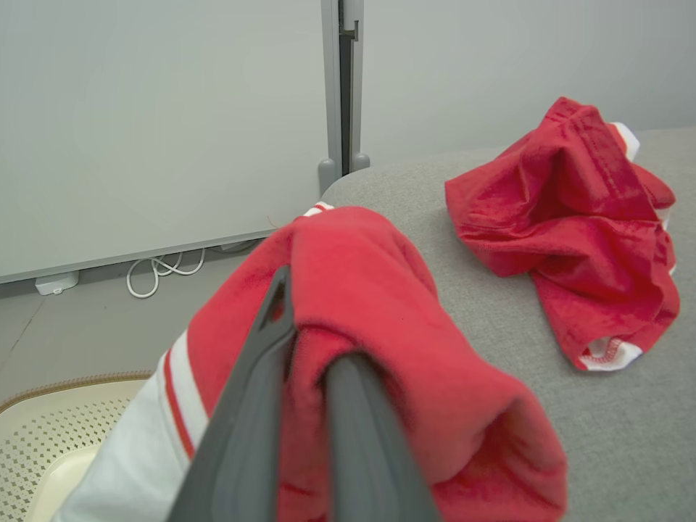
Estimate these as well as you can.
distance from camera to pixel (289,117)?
About 0.722 m.

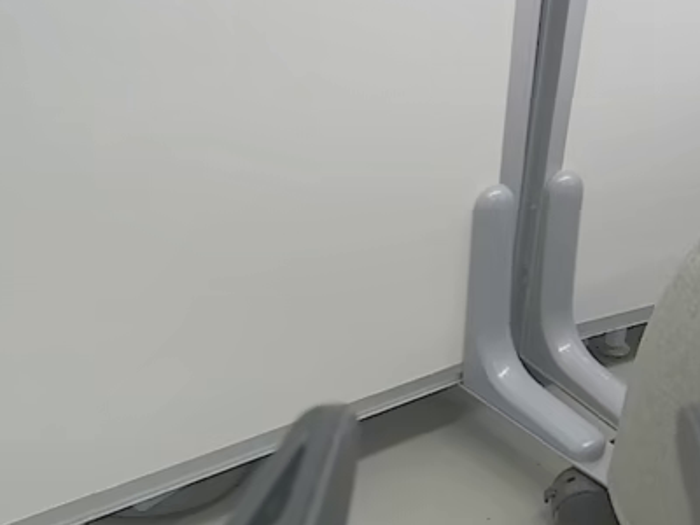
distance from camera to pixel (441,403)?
About 0.844 m.

